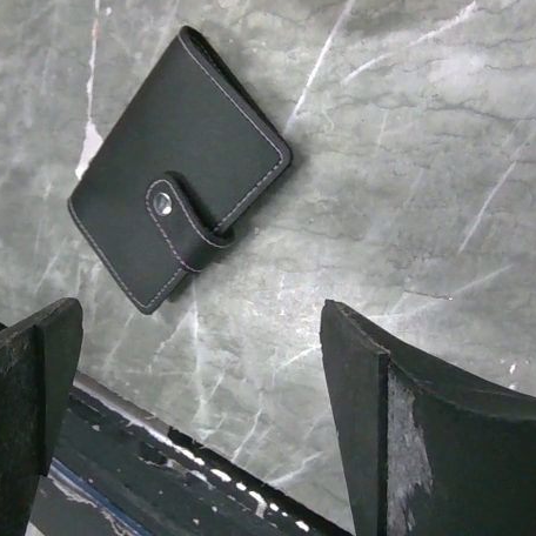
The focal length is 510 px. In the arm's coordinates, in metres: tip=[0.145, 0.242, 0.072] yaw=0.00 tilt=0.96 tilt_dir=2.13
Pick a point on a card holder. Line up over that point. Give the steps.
Card holder: at (194, 154)
Where the gripper would land: (306, 286)
Offset right in the image ≈ -0.041 m
Offset up in the image ≈ 0.052 m
Image right, in the arm's axes = (cos(yaw), sin(yaw)) = (cos(0.00), sin(0.00)) = (1.000, 0.000)
Image up, in the arm's axes = (-sin(yaw), cos(yaw)) = (0.000, 1.000)
Move = offset right * image right + offset up * image up = -0.041 * (1.000, 0.000) + 0.052 * (0.000, 1.000) = (-0.041, 0.052) m
Target = tip + move = (0.145, 0.242) + (-0.041, 0.052) = (0.104, 0.294) m
Distance to move = sqrt((-0.041)^2 + 0.052^2) = 0.066 m
Lined up already (within 0.02 m)? 0.066 >= 0.02, so no
